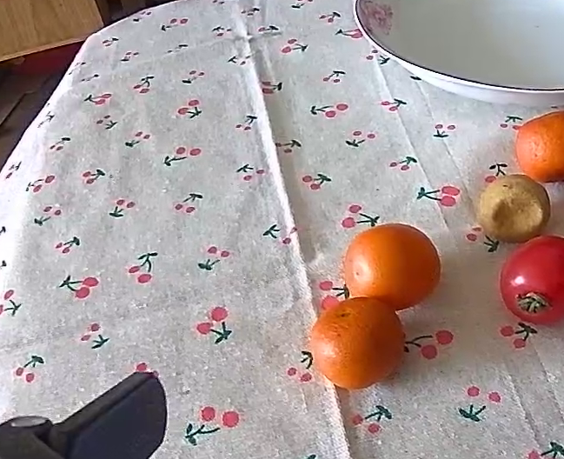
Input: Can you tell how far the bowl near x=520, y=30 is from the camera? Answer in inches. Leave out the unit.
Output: 13.2
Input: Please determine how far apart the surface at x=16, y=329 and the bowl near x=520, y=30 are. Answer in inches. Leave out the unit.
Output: 11.8
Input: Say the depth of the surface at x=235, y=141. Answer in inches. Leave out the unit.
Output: 12.3
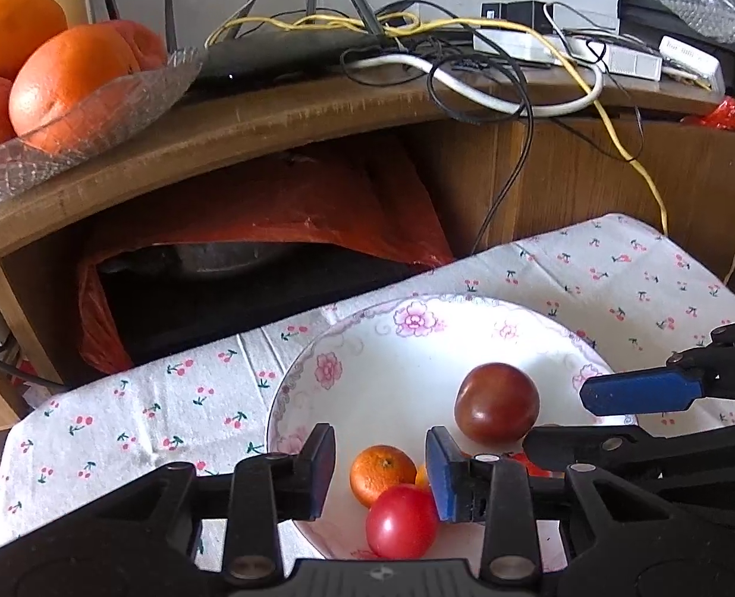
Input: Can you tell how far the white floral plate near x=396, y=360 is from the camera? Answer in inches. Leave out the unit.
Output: 9.8
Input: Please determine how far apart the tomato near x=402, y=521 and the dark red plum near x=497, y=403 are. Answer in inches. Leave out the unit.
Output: 2.8
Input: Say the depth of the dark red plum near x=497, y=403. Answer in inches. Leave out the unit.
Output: 7.5
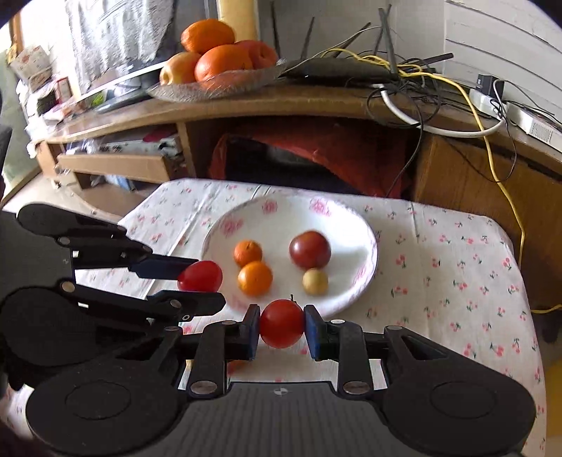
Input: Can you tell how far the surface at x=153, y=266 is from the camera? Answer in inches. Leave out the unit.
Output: 6.7
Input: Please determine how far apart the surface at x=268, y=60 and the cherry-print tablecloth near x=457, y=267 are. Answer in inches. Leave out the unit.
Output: 15.8
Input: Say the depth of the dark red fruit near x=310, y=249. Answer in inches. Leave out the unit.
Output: 9.6
